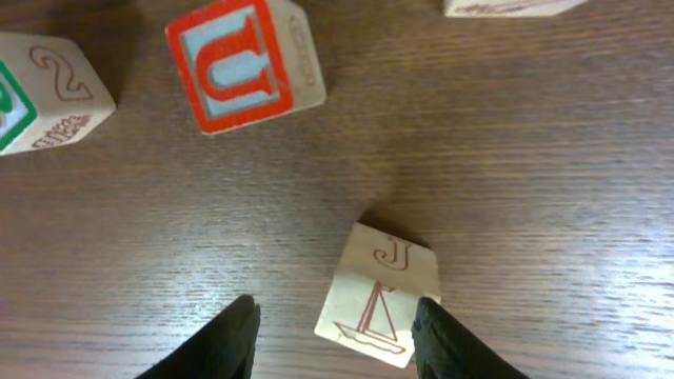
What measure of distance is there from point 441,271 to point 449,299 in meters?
0.01

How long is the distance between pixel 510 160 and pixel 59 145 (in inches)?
7.20

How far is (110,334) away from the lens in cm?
18.1

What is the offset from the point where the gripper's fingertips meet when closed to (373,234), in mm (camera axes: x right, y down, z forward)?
(14, -19, 22)

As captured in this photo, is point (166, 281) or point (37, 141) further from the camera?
point (166, 281)

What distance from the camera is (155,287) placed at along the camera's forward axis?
0.531 ft

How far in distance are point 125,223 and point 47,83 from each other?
0.213 ft

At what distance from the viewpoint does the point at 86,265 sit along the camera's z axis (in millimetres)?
169

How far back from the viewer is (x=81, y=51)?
0.433 ft

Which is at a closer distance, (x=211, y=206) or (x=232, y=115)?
(x=232, y=115)

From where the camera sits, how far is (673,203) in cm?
10.0

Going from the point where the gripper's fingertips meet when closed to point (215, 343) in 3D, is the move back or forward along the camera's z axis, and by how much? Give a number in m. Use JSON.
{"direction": "back", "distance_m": 0.029}

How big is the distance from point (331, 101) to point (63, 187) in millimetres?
134

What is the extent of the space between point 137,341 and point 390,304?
5.94 inches

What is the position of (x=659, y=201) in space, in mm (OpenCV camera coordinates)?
(97, 4, 101)

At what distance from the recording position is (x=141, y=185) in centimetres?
14.5

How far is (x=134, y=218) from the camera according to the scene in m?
0.15

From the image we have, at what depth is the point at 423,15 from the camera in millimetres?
101

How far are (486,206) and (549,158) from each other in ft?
0.08

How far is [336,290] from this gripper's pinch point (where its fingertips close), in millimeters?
8

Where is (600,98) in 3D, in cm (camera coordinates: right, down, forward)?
(7.6, -2.6, 9.6)

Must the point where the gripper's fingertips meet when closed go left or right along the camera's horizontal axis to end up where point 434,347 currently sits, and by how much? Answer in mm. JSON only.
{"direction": "right", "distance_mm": 23}

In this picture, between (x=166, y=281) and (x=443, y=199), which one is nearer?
(x=443, y=199)

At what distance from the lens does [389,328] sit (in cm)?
10.0

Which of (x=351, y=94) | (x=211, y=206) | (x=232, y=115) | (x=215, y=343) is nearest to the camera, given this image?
(x=215, y=343)

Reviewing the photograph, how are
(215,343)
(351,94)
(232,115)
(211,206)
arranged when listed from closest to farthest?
1. (215,343)
2. (232,115)
3. (351,94)
4. (211,206)

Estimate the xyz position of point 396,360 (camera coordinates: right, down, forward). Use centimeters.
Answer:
(1.9, 5.2, 10.4)
